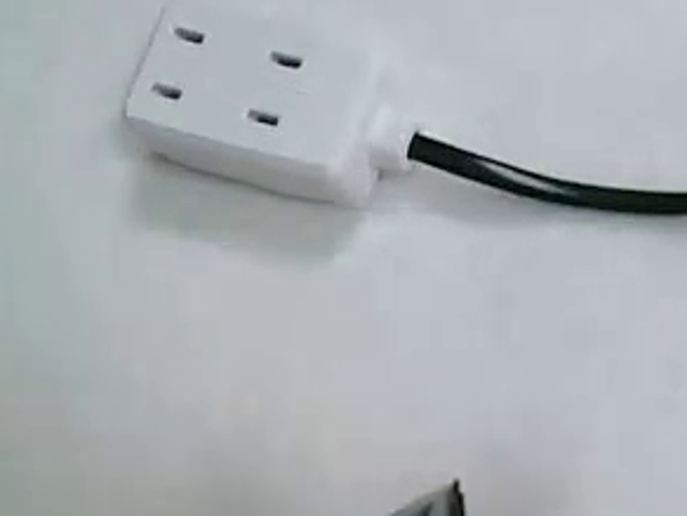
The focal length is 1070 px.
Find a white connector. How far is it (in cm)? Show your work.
Pixel: (248, 97)
Edges: (253, 182), (299, 19)
Apparent span = sqrt((299 - 253)^2 + (182 - 19)^2) = 169 px
Real span ≈ 3.2 cm
Distance = focal length * real span / apparent span = 1070 * 3.2 / 169 = 20.3 cm
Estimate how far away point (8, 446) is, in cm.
20.7
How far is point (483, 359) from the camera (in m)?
0.195
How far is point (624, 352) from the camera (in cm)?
19.2
